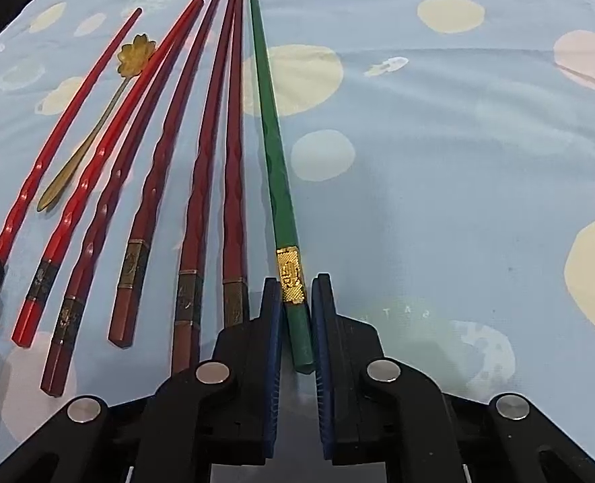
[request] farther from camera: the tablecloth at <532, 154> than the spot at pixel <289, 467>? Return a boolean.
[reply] True
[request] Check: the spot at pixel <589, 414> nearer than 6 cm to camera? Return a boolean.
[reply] False
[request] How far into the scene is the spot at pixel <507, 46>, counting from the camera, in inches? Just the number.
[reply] 6.3
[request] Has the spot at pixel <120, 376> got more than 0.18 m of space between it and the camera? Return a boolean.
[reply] False
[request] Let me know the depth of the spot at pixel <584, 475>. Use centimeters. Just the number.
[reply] 5.0
